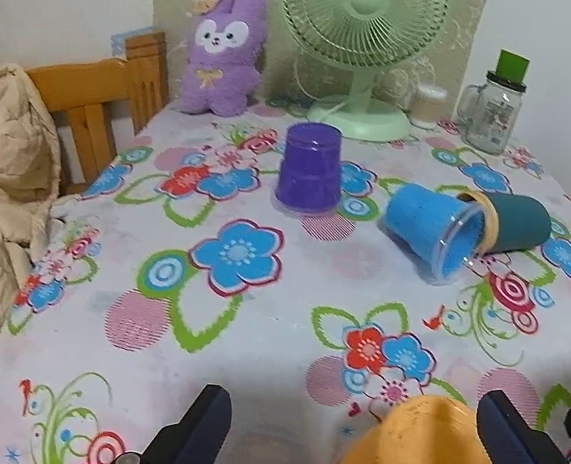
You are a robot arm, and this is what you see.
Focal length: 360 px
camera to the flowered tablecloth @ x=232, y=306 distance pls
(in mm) From the lens, the flowered tablecloth @ x=232, y=306 is about 269 mm away.
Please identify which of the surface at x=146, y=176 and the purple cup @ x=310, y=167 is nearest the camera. Between the surface at x=146, y=176 and the purple cup @ x=310, y=167, the lens is nearest to the purple cup @ x=310, y=167.
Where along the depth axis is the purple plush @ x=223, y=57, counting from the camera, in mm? Relative to the camera, the purple plush @ x=223, y=57 sits at a depth of 523 mm.
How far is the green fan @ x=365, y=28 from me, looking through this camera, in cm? Relative to the camera, the green fan @ x=365, y=28 sits at a depth of 38.6 cm.
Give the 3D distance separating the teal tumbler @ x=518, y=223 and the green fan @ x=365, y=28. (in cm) The estimated distance from the green fan @ x=365, y=28 to the teal tumbler @ x=518, y=223 is 29.5 cm.
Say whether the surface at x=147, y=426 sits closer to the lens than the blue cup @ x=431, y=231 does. Yes.
